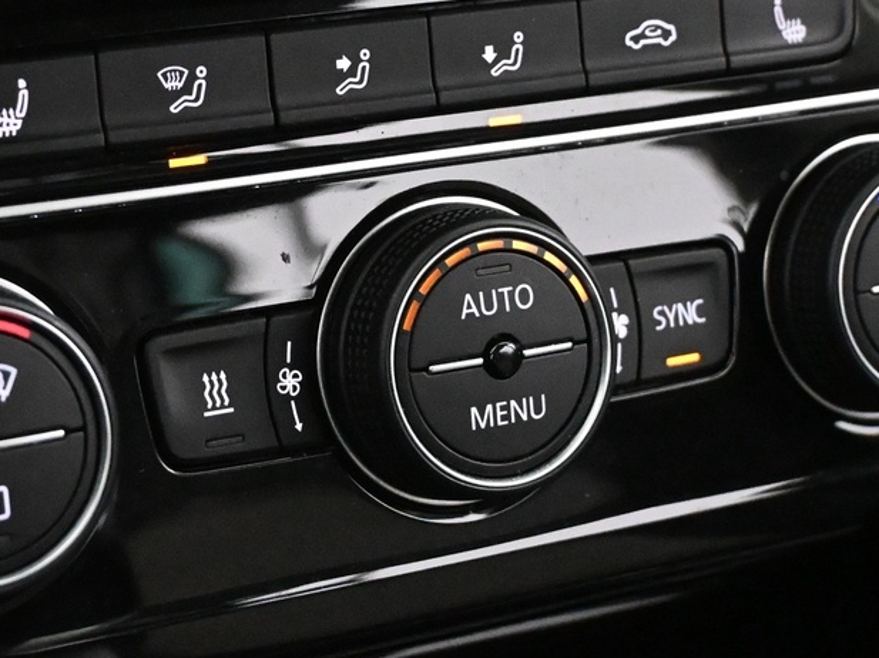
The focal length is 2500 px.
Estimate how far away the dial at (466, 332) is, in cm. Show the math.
Opposite edges: (463, 196), (463, 507)
Actual size ≈ 4.3 cm
Size in pixels = 507 - 196 = 311 px
Distance = focal length * actual size / size in pixels = 2500 * 4.3 / 311 = 34.6 cm
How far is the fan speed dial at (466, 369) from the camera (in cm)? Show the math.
Opposite edges: (466, 197), (466, 507)
Actual size ≈ 4.3 cm
Size in pixels = 507 - 197 = 310 px
Distance = focal length * actual size / size in pixels = 2500 * 4.3 / 310 = 34.7 cm
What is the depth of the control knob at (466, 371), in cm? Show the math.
Opposite edges: (462, 196), (462, 508)
Actual size ≈ 4.3 cm
Size in pixels = 508 - 196 = 312 px
Distance = focal length * actual size / size in pixels = 2500 * 4.3 / 312 = 34.5 cm
